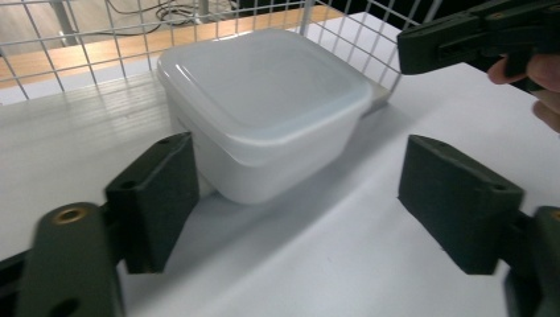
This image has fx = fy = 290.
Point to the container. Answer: x=264, y=93
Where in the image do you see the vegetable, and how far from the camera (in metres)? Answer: I can't tell, because I don't see any vegetable.
